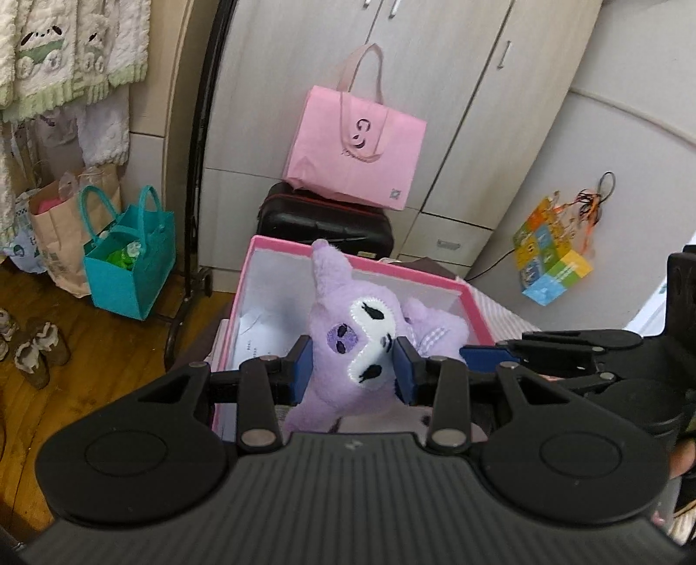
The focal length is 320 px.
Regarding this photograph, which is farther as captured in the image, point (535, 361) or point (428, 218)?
point (428, 218)

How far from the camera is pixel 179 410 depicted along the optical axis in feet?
0.204

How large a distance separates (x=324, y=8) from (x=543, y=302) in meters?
0.981

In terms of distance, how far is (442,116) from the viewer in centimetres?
84.5

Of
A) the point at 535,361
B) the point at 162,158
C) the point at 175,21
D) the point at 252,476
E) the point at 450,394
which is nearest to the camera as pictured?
the point at 252,476

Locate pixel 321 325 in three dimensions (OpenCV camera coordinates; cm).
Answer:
(-1.4, 2.8, 15.7)

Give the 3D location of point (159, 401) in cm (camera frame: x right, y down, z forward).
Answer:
(-5.2, 3.6, 7.2)

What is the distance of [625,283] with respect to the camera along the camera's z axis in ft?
1.939

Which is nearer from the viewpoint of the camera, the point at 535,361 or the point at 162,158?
the point at 535,361

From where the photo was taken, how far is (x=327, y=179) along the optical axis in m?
0.771

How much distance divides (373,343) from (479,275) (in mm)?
1229

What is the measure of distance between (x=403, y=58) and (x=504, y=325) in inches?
27.63

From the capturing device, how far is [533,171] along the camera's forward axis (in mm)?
1007

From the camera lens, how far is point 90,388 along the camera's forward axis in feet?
2.263

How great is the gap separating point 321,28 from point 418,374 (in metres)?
0.836

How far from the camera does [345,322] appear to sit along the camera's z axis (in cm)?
15.5

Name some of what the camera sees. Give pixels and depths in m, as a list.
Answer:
- box [471,306]: 0.283 m
- black case [322,221]: 0.786 m
- pink bag [355,157]: 0.769 m

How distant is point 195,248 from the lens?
1039 millimetres
